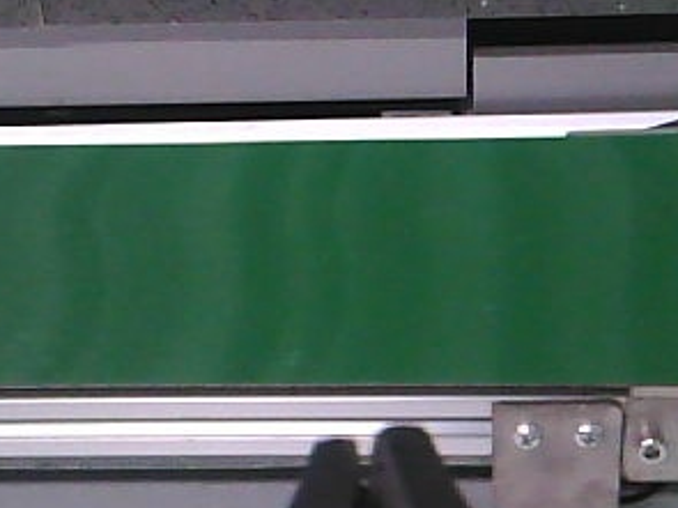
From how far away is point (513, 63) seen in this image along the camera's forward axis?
600 millimetres

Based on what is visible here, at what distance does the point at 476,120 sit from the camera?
23.76 inches

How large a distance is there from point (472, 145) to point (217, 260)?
0.370 feet

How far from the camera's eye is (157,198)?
394 millimetres

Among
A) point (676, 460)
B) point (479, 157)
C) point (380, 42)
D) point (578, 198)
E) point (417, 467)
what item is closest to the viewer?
point (417, 467)

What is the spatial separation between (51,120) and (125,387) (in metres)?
0.360

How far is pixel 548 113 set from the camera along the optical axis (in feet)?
2.005

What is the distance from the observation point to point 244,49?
0.600 metres

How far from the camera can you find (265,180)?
40.1 centimetres

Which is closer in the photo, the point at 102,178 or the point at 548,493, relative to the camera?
the point at 548,493

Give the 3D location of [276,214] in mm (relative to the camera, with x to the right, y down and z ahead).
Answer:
(-21, -13, 380)

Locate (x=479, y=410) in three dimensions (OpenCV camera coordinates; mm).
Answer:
(37, 41, 297)

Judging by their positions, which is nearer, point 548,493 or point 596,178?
point 548,493

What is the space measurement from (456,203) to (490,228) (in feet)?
0.067

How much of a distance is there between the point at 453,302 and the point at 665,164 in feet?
0.372

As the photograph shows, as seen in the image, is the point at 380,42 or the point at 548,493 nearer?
the point at 548,493

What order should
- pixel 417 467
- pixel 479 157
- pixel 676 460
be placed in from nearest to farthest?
pixel 417 467 < pixel 676 460 < pixel 479 157

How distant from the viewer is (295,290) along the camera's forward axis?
1.115 feet

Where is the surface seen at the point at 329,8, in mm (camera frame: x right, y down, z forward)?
(-5, -125, 571)

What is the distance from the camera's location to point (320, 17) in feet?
1.884

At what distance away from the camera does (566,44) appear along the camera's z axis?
59.7cm

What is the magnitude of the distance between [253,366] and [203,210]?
0.298 feet
